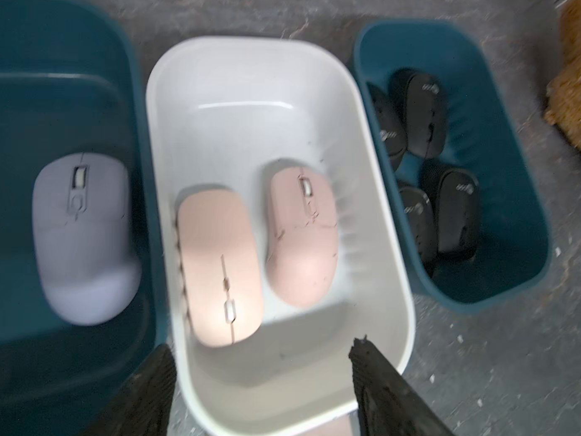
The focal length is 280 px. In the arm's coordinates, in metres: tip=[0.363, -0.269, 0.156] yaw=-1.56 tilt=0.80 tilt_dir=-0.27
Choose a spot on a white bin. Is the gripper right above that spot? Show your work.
White bin: at (255, 107)
Going straight down, the gripper lands at: (219, 327)
Offset right in the image ≈ 0.026 m
Offset up in the image ≈ 0.179 m
Image right, in the arm's axes = (cos(yaw), sin(yaw)) = (cos(-1.56), sin(-1.56)) = (0.011, -1.000)
Image up, in the arm's axes = (-sin(yaw), cos(yaw)) = (1.000, 0.011)
Move = offset right × image right + offset up × image up = 0.026 × (0.011, -1.000) + 0.179 × (1.000, 0.011) = (0.179, -0.024) m
New position = tip + move = (0.363, -0.269) + (0.179, -0.024) = (0.542, -0.293) m
Distance to move = √(0.179² + (-0.024)²) = 0.181 m
Lined up (within 0.02 m)? 0.181 ≥ 0.02, so no
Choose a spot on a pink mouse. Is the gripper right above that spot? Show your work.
Pink mouse: at (303, 222)
Going straight down, the gripper lands at: (219, 327)
Offset right in the image ≈ 0.059 m
Offset up in the image ≈ 0.072 m
Image right, in the arm's axes = (cos(yaw), sin(yaw)) = (cos(-1.56), sin(-1.56)) = (0.011, -1.000)
Image up, in the arm's axes = (-sin(yaw), cos(yaw)) = (1.000, 0.011)
Move = offset right × image right + offset up × image up = 0.059 × (0.011, -1.000) + 0.072 × (1.000, 0.011) = (0.073, -0.058) m
New position = tip + move = (0.363, -0.269) + (0.073, -0.058) = (0.436, -0.327) m
Distance to move = √(0.073² + (-0.058)²) = 0.093 m
Lined up (within 0.02 m)? 0.093 ≥ 0.02, so no
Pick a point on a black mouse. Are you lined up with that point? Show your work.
Black mouse: at (417, 93)
Going straight down, the gripper lands at: (219, 327)
Offset right in the image ≈ 0.194 m
Offset up in the image ≈ 0.210 m
Image right, in the arm's axes = (cos(yaw), sin(yaw)) = (cos(-1.56), sin(-1.56)) = (0.011, -1.000)
Image up, in the arm's axes = (-sin(yaw), cos(yaw)) = (1.000, 0.011)
Move = offset right × image right + offset up × image up = 0.194 × (0.011, -1.000) + 0.210 × (1.000, 0.011) = (0.212, -0.192) m
New position = tip + move = (0.363, -0.269) + (0.212, -0.192) = (0.575, -0.461) m
Distance to move = √(0.212² + (-0.192)²) = 0.286 m
Lined up (within 0.02 m)? 0.286 ≥ 0.02, so no
